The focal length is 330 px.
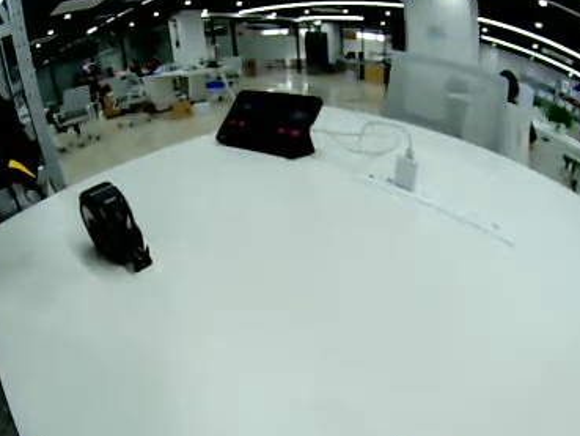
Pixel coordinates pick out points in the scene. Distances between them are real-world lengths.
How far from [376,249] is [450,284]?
0.299 feet

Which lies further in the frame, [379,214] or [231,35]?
[231,35]

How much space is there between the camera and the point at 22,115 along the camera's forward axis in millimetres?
876

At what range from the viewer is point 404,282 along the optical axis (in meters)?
0.32

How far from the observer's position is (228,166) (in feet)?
1.90

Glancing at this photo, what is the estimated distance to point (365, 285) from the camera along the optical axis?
310 mm

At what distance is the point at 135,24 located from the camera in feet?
16.71

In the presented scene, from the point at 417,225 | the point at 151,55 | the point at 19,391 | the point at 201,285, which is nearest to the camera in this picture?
the point at 19,391

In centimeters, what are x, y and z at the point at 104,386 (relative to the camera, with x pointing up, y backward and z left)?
(-12.5, -19.8, 13.7)

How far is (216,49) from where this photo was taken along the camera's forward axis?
18.534 feet

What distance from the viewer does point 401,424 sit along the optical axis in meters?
0.19

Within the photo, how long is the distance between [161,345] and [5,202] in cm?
106.5

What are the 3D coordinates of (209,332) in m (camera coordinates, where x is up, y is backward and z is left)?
(-0.093, -0.254, 0.064)

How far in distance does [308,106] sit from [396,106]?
2.088 ft

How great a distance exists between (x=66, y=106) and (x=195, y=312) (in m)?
5.29

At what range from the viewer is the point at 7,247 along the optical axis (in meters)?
0.38

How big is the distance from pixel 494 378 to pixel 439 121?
103.3cm

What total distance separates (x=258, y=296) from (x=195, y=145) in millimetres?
503

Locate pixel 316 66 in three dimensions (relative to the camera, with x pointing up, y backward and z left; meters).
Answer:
(2.849, -5.837, -0.614)

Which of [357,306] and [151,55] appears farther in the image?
[151,55]

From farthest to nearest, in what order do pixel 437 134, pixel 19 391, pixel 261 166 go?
pixel 437 134 → pixel 261 166 → pixel 19 391

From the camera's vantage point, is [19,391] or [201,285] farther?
[201,285]

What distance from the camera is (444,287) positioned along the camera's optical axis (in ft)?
1.02
